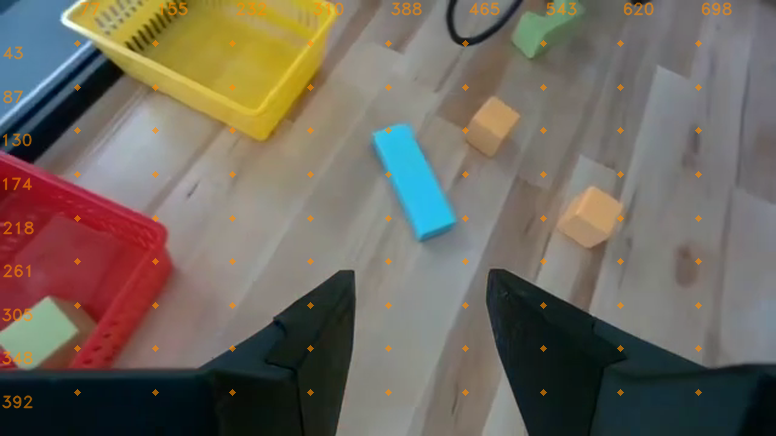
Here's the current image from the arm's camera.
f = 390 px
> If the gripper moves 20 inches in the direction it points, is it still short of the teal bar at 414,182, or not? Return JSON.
{"estimate": false}
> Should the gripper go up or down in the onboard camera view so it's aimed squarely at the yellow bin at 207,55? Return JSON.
{"estimate": "up"}
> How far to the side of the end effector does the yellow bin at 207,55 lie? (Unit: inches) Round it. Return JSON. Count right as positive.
{"right_in": -6}
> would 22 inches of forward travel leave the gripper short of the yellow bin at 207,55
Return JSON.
{"estimate": false}
